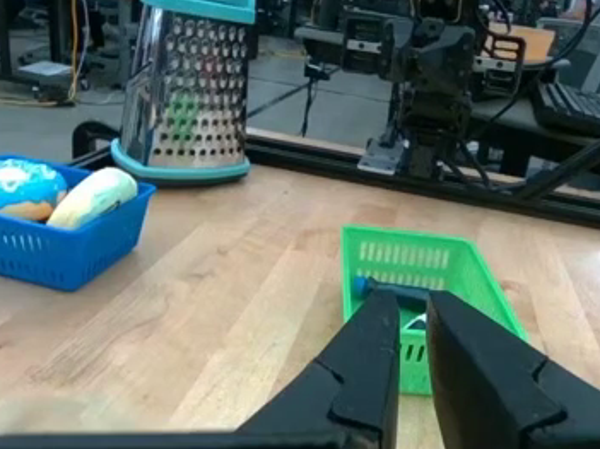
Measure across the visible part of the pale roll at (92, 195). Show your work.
Real span ≈ 7.5 cm
Endpoints: (47, 221), (131, 175)
Span in pixels = √((131 - 47)² + (221 - 175)²) = 96 px
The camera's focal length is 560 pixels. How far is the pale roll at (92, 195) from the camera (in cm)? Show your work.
Depth = focal length · real span / span in pixels = 560 · 7.5 / 96 = 43.8 cm
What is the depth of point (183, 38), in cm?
58.0
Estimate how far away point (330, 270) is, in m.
0.508
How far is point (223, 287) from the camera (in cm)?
45.2
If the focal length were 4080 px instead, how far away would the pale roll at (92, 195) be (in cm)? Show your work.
Depth = focal length · real span / span in pixels = 4080 · 7.5 / 96 = 318.8 cm
